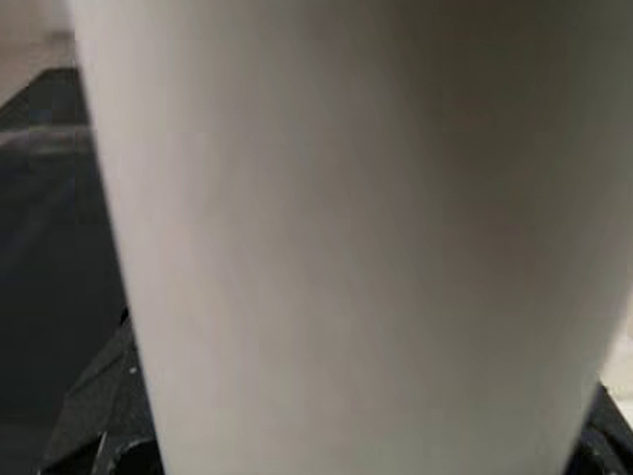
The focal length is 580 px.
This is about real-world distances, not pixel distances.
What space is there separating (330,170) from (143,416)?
1.49 inches

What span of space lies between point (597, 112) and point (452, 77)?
11mm

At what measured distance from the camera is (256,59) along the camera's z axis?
0.131 feet

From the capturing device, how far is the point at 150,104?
44 mm

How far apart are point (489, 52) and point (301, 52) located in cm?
1.2

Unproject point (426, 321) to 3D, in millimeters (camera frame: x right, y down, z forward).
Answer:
(9, 7, 51)

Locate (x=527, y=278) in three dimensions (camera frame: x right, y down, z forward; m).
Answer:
(0.017, 0.003, 0.050)

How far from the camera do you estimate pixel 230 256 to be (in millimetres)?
49

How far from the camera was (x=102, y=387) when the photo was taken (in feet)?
0.227

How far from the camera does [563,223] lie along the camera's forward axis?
0.047 m

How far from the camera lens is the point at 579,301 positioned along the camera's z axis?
54mm

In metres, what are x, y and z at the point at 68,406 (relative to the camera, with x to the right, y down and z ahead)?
(-0.030, 0.020, 0.068)

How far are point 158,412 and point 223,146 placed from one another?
0.030 m

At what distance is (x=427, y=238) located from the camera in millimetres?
46

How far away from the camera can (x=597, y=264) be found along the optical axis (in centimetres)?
5.2

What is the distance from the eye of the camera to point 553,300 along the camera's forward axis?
5.2 centimetres
